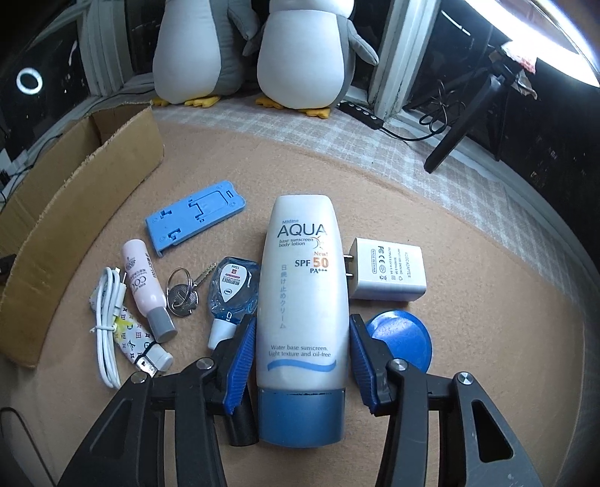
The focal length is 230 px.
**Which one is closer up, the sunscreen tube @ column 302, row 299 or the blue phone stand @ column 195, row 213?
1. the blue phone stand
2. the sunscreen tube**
2

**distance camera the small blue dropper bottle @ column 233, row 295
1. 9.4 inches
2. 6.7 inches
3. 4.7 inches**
3

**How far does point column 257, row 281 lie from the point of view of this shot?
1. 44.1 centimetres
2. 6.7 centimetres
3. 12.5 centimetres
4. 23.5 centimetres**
3

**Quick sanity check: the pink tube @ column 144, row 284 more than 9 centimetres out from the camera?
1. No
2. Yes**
2

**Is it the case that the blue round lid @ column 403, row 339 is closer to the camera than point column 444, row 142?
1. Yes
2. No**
1

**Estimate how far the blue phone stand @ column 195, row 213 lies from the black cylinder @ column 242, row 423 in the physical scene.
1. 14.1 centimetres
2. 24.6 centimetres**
1

